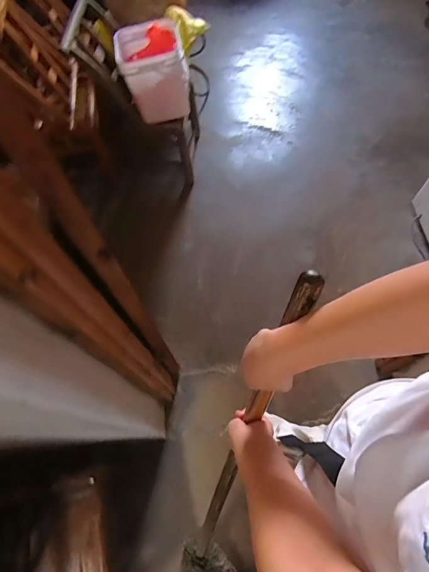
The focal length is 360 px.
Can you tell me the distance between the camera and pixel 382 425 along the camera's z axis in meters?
0.391

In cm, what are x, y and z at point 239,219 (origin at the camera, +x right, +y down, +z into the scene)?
(12.0, -32.0, 171.9)

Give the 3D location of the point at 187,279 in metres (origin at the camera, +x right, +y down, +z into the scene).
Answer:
(-0.118, -0.028, 1.532)

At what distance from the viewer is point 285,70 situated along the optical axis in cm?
210.7

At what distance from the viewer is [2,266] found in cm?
36.9

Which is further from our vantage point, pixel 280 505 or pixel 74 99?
pixel 74 99

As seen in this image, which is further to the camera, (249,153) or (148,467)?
(249,153)

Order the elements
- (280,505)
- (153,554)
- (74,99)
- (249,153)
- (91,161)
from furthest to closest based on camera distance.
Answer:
(249,153) → (91,161) → (74,99) → (153,554) → (280,505)

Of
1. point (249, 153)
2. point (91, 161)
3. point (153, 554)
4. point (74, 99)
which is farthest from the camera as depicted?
point (249, 153)

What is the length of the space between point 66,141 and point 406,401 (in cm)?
161.4

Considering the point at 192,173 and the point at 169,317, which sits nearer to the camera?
the point at 169,317

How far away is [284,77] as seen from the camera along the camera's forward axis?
2.086m

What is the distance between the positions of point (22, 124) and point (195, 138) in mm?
822

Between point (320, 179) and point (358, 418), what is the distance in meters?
1.537

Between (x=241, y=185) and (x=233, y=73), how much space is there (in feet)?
2.617

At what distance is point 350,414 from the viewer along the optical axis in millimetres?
479

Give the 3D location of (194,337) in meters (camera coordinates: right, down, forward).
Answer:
(-0.084, 0.212, 1.457)

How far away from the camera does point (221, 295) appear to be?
1.584 metres

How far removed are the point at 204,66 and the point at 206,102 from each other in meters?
0.269

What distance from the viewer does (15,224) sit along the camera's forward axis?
38.3 centimetres

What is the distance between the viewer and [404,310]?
325 millimetres

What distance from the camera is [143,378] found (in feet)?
2.961

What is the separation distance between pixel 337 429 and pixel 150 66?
1316 millimetres
